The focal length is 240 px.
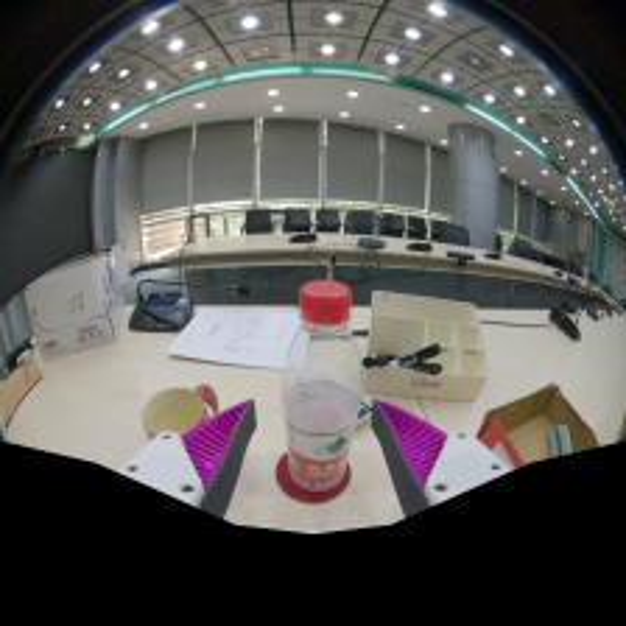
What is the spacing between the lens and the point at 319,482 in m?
0.20

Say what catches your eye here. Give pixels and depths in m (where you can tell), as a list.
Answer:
- white box (423, 342)
- clear plastic water bottle (322, 387)
- pale table (280, 378)
- desk phone (160, 308): 0.568 m
- pink cup (177, 412): 0.210 m
- red round coaster (314, 496): 0.214 m

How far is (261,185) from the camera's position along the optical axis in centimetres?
436.4

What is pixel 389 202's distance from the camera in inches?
197.58

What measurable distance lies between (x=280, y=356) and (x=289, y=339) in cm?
6.1

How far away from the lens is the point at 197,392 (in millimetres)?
268

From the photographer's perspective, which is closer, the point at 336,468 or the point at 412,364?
the point at 336,468

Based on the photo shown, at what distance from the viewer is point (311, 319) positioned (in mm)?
150

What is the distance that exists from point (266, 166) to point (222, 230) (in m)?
1.59

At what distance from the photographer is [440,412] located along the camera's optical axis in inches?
12.94

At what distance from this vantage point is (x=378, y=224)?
4902 millimetres

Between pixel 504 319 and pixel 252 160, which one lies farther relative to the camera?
pixel 252 160

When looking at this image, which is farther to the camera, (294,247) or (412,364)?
(294,247)

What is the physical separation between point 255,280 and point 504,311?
1.64 metres

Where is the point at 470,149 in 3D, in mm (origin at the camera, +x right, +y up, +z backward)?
(2677, 2777, -2755)

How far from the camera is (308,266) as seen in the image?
1.89m

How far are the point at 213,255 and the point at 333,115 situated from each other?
4.15m

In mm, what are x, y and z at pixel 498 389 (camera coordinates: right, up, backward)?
(360, -153, -354)
